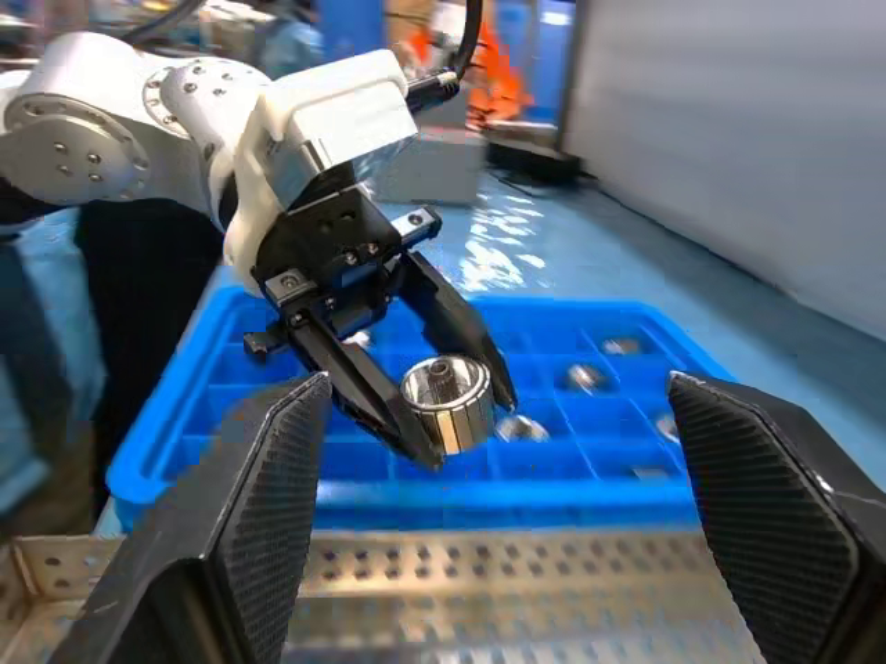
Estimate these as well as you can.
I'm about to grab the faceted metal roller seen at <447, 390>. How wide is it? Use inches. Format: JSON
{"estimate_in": 1.1}

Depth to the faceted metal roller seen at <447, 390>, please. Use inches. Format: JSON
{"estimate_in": 7.7}

